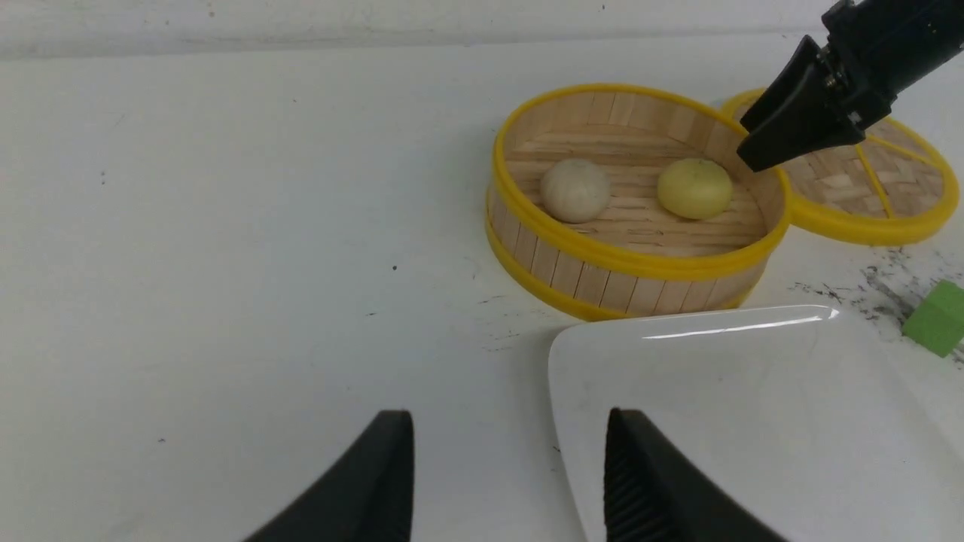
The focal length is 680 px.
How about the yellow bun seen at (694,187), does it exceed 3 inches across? no
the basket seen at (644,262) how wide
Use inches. 8.7 inches
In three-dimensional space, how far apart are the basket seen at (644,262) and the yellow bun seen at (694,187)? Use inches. 4.3 inches
